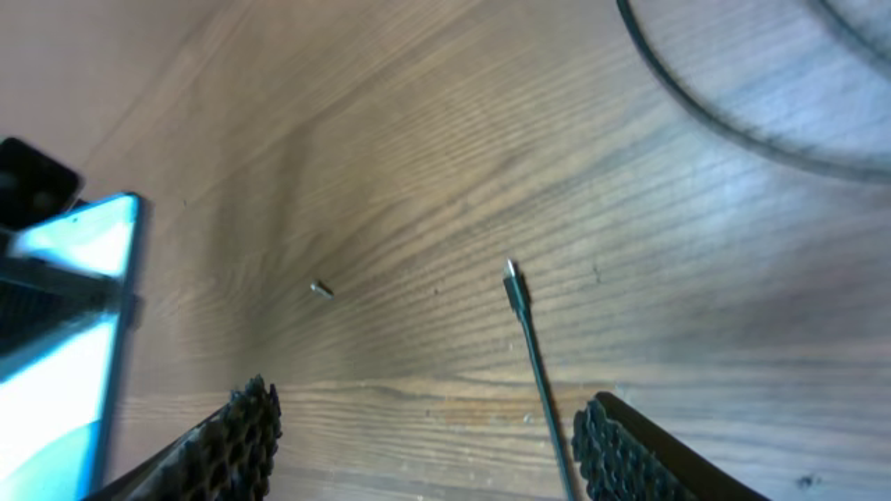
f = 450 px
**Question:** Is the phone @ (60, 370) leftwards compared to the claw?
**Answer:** Yep.

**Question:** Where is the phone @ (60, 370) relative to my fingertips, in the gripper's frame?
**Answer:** Left 14.2 cm, down 4.0 cm and forward 6.0 cm.

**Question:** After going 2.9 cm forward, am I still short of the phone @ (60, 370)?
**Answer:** Yep.

